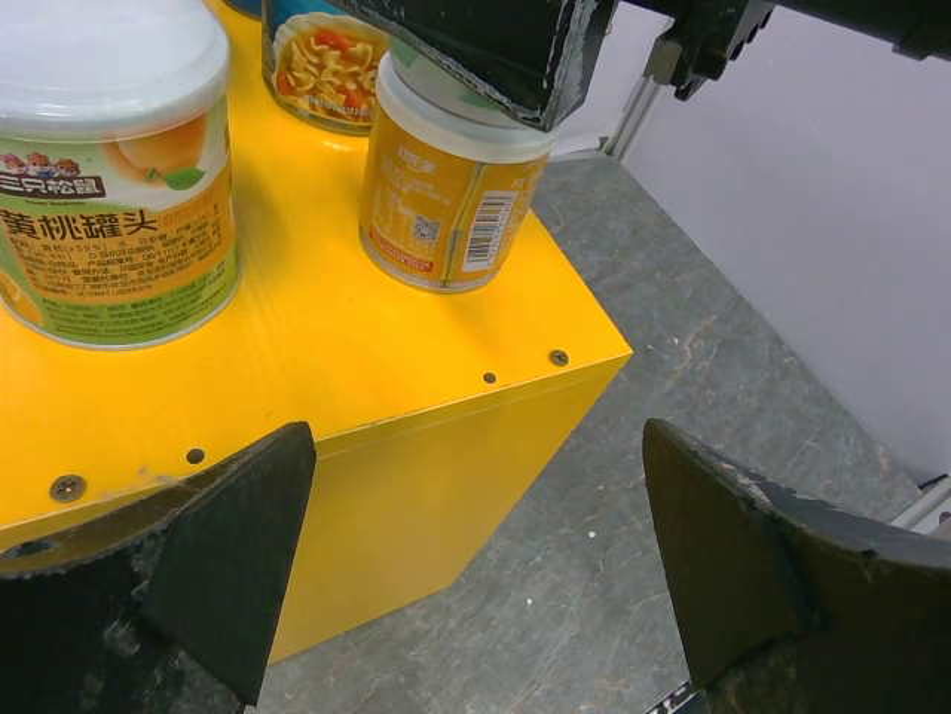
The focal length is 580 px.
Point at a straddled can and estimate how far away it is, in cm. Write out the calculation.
Position in the image: (439, 195)
Edges: (367, 150), (529, 209)
Apparent size = sqrt((529 - 367)**2 + (209 - 150)**2) = 172 px
Physical size ~ 6.4 cm
Distance = focal length * physical size / apparent size = 580 * 6.4 / 172 = 21.6 cm
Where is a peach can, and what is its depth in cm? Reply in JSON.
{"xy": [112, 165], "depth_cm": 13.6}
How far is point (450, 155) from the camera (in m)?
0.189
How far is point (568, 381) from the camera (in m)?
0.239
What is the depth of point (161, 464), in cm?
16.6
